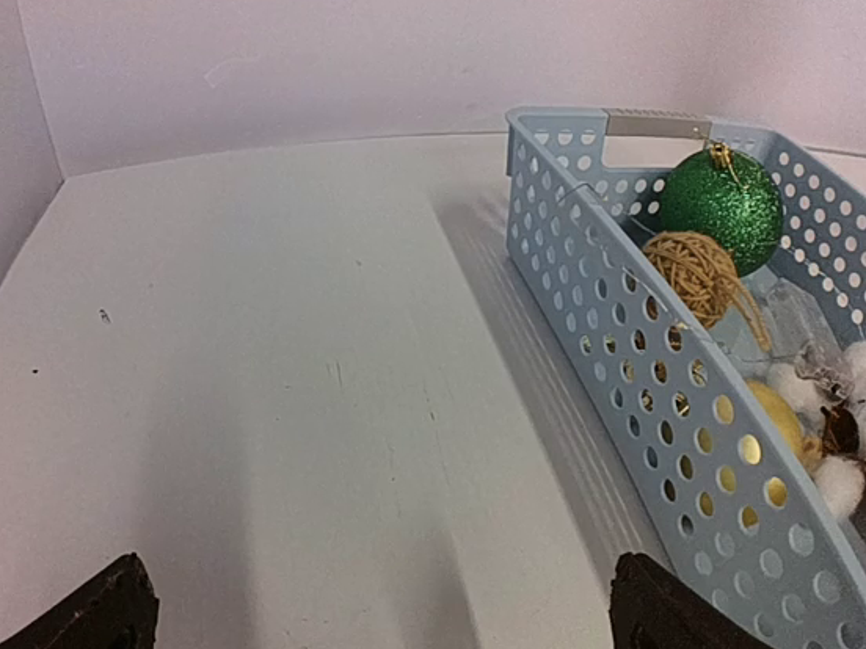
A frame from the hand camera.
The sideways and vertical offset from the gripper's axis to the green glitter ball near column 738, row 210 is 18.6 cm to the right and 3.8 cm up.
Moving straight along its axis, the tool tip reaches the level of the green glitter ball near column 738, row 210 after 17.9 cm.
